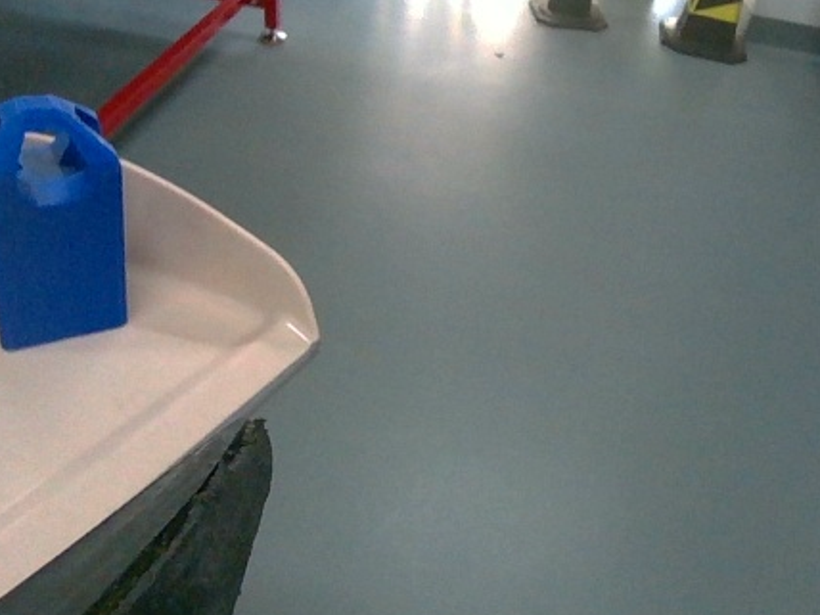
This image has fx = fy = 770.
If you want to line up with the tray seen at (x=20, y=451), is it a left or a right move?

left

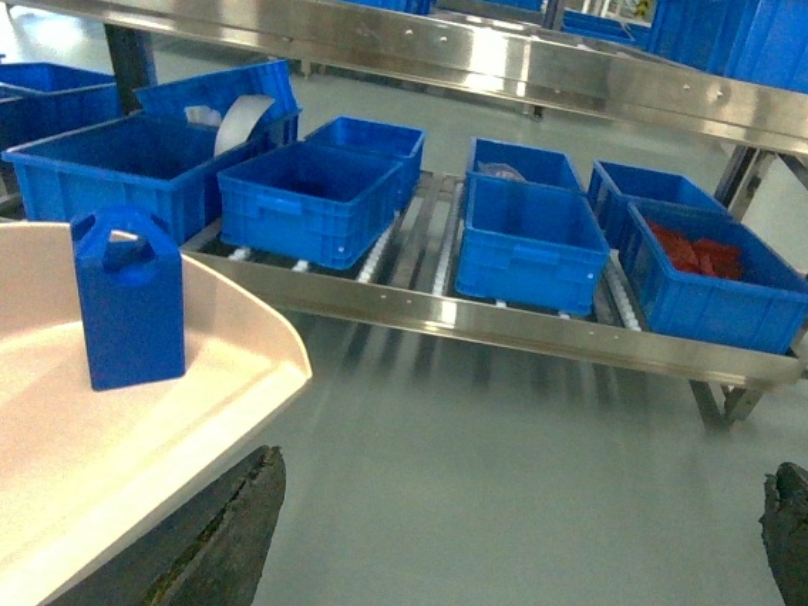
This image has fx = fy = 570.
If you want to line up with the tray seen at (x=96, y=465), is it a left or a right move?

left

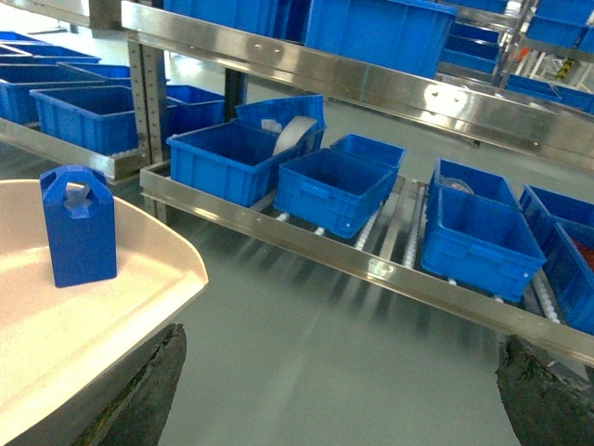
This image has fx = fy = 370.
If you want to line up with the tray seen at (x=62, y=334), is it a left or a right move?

left

